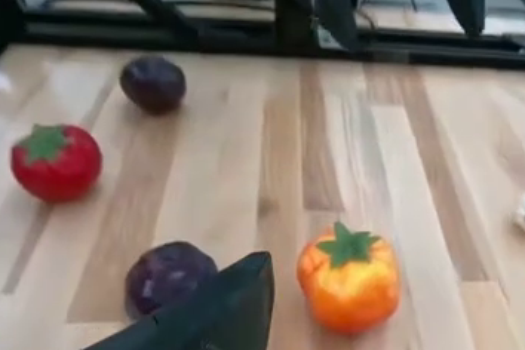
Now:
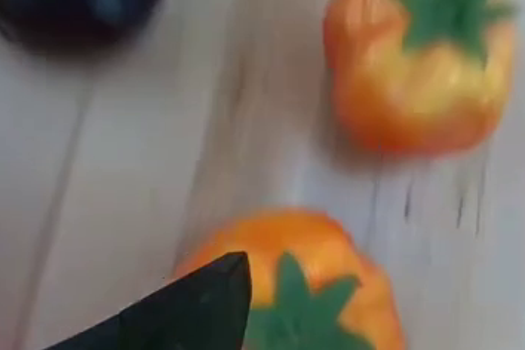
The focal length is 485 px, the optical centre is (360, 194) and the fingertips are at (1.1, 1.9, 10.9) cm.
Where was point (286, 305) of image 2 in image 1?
out of view
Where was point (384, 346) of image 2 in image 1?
out of view
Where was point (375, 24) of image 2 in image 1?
[318, 264]
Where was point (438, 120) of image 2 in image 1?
[362, 296]
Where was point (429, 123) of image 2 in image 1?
[358, 299]
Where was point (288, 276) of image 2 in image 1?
out of view
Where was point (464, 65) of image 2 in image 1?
[362, 267]
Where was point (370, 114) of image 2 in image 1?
[328, 306]
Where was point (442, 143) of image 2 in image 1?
[371, 310]
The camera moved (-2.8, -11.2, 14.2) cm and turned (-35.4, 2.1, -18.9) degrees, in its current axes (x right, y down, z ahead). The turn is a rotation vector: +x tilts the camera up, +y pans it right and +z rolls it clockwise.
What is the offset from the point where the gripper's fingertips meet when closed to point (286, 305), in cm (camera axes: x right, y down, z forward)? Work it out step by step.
Same point in image 1: out of view, so can't triangulate
Estimated depth: about 14.1 cm
Right of the camera = (x - centre x) * depth / focal length = (286 - 360) * 14.1 / 485 = -2.2 cm
Down from the camera = (y - centre y) * depth / focal length = (305 - 194) * 14.1 / 485 = 3.2 cm
From the fingertips = (right, down, depth) - fingertips = (-2.2, 3.2, 14.1) - (1.1, 1.9, 10.9) = (-3.3, 1.3, 3.2) cm
Between the fingers? no
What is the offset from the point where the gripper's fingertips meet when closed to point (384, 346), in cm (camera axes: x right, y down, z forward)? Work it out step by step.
Same point in image 1: out of view, so can't triangulate
Estimated depth: about 15.1 cm
Right of the camera = (x - centre x) * depth / focal length = (384 - 360) * 15.1 / 485 = 0.7 cm
Down from the camera = (y - centre y) * depth / focal length = (346 - 194) * 15.1 / 485 = 4.7 cm
From the fingertips = (right, down, depth) - fingertips = (0.7, 4.7, 15.1) - (1.1, 1.9, 10.9) = (-0.4, 2.8, 4.2) cm
Between the fingers? no
